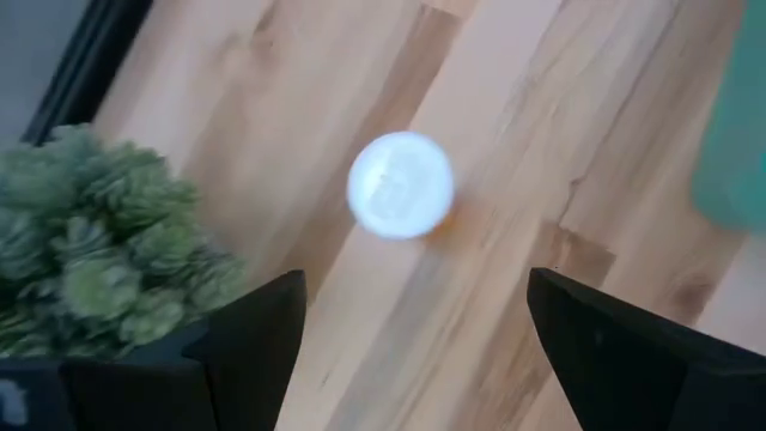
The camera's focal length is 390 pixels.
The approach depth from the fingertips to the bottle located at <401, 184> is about 6.7 cm.
